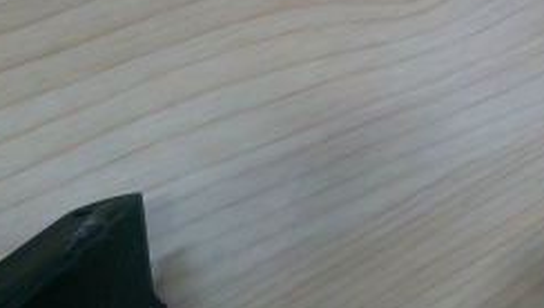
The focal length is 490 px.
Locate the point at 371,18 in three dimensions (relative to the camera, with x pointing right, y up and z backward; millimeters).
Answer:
(27, 36, -129)

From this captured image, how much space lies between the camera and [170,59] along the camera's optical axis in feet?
0.416

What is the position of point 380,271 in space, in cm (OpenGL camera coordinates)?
(2.3, -2.5, -9.9)

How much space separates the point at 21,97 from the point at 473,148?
10.8 cm

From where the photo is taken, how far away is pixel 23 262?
0.222ft

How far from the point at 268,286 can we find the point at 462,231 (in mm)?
44

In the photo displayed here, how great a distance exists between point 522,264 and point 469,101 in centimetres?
4.2

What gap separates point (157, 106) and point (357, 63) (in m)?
0.050

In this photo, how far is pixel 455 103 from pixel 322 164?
1.45 inches

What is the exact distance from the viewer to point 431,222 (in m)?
0.103

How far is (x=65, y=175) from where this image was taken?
0.114 m

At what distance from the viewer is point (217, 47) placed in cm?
12.8

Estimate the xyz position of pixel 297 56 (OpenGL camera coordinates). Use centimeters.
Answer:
(0.7, 2.4, -12.5)

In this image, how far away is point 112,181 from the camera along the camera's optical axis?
0.113 metres

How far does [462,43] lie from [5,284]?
0.368 feet

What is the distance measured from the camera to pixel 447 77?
0.392 feet

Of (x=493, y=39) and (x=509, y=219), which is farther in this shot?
(x=493, y=39)

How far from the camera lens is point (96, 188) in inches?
4.42

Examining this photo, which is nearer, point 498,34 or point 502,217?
point 502,217

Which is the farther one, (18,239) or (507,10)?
(507,10)

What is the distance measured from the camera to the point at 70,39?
0.431ft
